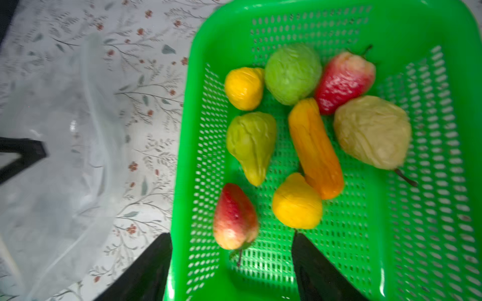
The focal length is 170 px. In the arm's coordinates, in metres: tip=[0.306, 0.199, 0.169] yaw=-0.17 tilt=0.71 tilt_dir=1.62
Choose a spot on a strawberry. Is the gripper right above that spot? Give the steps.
Strawberry: at (234, 216)
Where the gripper would land: (247, 212)
Error right in the image ≈ -0.013 m
Error up in the image ≈ -0.001 m
Image right, in the arm's axes = (cos(yaw), sin(yaw)) = (cos(-0.17), sin(-0.17)) = (0.986, -0.169)
Image up, in the arm's axes = (-sin(yaw), cos(yaw)) = (0.169, 0.986)
Move = error right × image right + error up × image up = -0.013 × (0.986, -0.169) + (-0.001) × (0.169, 0.986) = (-0.013, 0.001) m
Goal = tip + move = (0.306, 0.199) + (-0.013, 0.001) = (0.293, 0.200) m
Length of the move = √((-0.013)² + 0.001²) = 0.013 m
Lined up (within 0.02 m)? 0.013 < 0.02, so yes
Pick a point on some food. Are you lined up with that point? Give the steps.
Food: at (314, 148)
Where the gripper would land: (247, 212)
Error right in the image ≈ 0.082 m
Error up in the image ≈ 0.070 m
Image right, in the arm's axes = (cos(yaw), sin(yaw)) = (cos(-0.17), sin(-0.17)) = (0.986, -0.169)
Image up, in the arm's axes = (-sin(yaw), cos(yaw)) = (0.169, 0.986)
Move = error right × image right + error up × image up = 0.082 × (0.986, -0.169) + 0.070 × (0.169, 0.986) = (0.093, 0.055) m
Goal = tip + move = (0.306, 0.199) + (0.093, 0.055) = (0.399, 0.254) m
Length of the move = √(0.093² + 0.055²) = 0.108 m
Lined up (within 0.02 m)? 0.108 ≥ 0.02, so no
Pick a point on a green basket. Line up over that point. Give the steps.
Green basket: at (429, 208)
Where the gripper would land: (247, 212)
Error right in the image ≈ 0.176 m
Error up in the image ≈ 0.010 m
Image right, in the arm's axes = (cos(yaw), sin(yaw)) = (cos(-0.17), sin(-0.17)) = (0.986, -0.169)
Image up, in the arm's axes = (-sin(yaw), cos(yaw)) = (0.169, 0.986)
Move = error right × image right + error up × image up = 0.176 × (0.986, -0.169) + 0.010 × (0.169, 0.986) = (0.175, -0.020) m
Goal = tip + move = (0.306, 0.199) + (0.175, -0.020) = (0.481, 0.179) m
Length of the move = √(0.175² + (-0.020)²) = 0.176 m
Lined up to begin with (within 0.02 m)? 0.176 ≥ 0.02, so no
